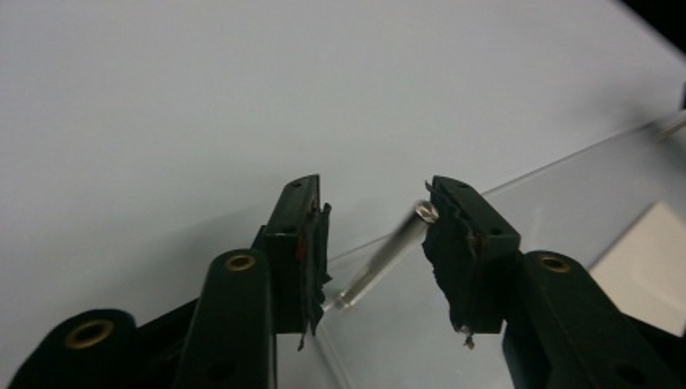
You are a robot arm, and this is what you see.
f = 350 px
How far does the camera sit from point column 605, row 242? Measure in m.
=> about 0.207 m
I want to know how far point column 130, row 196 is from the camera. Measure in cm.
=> about 13.6 cm
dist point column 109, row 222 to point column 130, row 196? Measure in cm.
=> about 1.3 cm
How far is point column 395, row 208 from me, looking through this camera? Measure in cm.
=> about 17.2 cm
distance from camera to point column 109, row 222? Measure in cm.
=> about 12.8 cm
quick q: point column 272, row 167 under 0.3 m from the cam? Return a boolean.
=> true
